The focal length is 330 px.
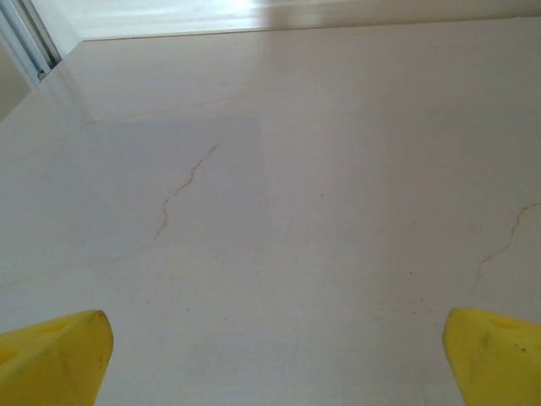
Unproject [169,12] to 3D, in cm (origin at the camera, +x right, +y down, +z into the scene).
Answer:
(-12.2, -22.9, 39.6)

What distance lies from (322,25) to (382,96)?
172 millimetres

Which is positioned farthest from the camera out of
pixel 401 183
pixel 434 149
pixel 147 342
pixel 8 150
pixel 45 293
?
pixel 8 150

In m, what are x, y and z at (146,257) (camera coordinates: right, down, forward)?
(-0.072, 0.032, 0.193)

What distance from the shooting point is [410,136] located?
9.88 inches

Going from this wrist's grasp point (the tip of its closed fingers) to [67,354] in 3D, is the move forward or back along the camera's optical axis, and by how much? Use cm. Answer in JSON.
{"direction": "back", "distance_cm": 1.7}

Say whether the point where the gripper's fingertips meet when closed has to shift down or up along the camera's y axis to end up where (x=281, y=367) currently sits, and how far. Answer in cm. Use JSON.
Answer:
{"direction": "down", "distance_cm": 3.9}

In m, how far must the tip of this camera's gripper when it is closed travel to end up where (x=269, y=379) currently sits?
0.067

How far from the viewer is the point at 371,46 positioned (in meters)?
0.357

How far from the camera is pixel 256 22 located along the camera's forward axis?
1.321 feet

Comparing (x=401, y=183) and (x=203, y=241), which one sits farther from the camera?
(x=401, y=183)

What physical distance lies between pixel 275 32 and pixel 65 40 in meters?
0.272

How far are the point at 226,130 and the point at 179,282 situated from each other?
0.451 ft

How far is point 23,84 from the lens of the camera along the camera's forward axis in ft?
1.304

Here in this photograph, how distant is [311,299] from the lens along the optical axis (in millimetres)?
169

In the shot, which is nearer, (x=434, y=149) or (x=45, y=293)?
(x=45, y=293)

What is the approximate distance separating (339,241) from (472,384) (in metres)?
0.113

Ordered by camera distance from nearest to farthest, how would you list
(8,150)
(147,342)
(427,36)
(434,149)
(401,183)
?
(147,342)
(401,183)
(434,149)
(8,150)
(427,36)

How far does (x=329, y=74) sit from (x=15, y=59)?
14.58 inches

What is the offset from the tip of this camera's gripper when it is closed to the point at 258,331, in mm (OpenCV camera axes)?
(-8, 27, 67)

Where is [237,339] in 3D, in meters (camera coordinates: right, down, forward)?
(-0.016, 0.065, 0.158)

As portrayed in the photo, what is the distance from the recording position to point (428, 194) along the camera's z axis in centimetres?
21.1

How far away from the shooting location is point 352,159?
0.782ft

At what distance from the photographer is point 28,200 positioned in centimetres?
23.0

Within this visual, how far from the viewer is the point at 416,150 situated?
0.240 meters

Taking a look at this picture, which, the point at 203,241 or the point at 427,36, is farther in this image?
the point at 427,36

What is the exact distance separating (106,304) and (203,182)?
0.319ft
